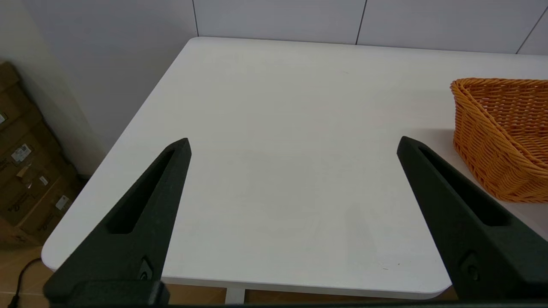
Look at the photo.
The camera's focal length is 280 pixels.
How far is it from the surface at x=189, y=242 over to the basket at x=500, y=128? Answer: 372 mm.
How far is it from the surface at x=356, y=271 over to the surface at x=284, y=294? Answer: 82 mm.
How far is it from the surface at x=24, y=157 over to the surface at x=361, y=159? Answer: 1150 mm.
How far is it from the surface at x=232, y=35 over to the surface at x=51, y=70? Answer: 615 mm.
